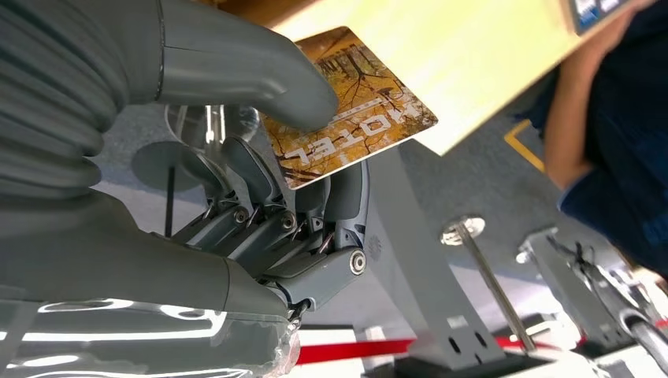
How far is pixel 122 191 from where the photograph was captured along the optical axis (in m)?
1.335

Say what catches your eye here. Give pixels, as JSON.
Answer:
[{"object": "card", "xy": [354, 110]}]

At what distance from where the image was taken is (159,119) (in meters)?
1.157

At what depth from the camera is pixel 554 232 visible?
2.264 meters
